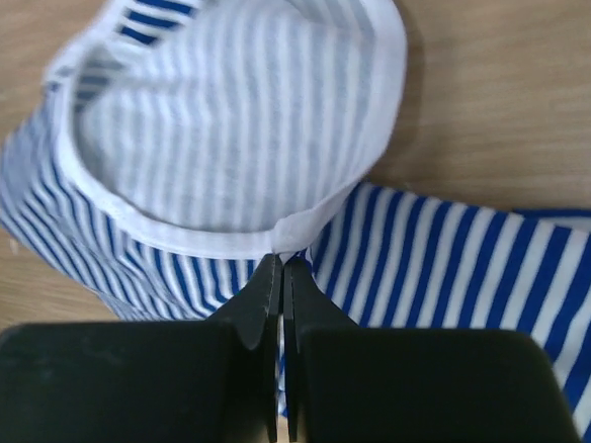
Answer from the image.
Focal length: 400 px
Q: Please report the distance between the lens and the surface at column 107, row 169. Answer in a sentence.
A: Looking through the camera, the surface at column 107, row 169 is about 0.187 m away.
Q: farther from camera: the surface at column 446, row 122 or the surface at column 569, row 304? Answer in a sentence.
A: Between the surface at column 446, row 122 and the surface at column 569, row 304, the greater distance from the camera belongs to the surface at column 446, row 122.
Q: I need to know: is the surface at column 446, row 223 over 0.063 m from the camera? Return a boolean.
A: true
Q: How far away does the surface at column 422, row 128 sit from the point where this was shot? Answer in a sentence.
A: The surface at column 422, row 128 lies at roughly 0.166 m from the camera.
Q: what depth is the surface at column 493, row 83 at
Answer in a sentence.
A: The z-distance from the camera to the surface at column 493, row 83 is 0.150 m.
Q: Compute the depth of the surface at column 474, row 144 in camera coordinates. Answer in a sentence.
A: The camera sees the surface at column 474, row 144 at a depth of 0.159 m.
